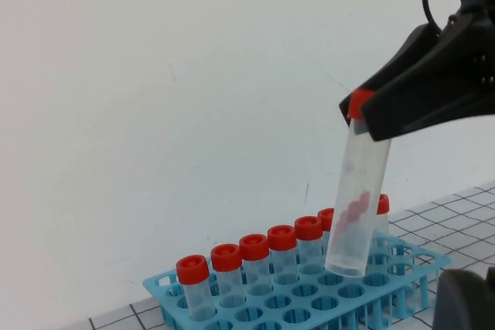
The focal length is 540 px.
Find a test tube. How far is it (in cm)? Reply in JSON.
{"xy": [193, 273], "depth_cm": 50.3}
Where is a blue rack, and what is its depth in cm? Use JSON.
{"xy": [290, 325], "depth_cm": 49.3}
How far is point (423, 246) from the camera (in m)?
0.75
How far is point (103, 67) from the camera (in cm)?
62.1
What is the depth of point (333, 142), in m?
0.80
